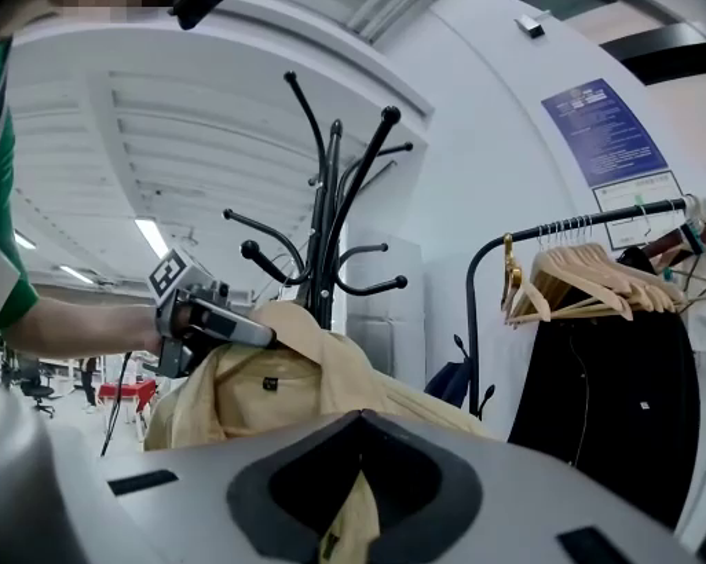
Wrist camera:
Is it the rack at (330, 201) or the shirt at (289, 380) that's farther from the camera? rack
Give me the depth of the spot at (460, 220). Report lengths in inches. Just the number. 32.6
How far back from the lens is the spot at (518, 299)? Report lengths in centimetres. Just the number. 50.8
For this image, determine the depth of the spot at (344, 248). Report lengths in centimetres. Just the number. 67.9
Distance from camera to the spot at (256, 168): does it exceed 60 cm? yes
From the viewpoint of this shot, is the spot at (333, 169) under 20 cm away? no
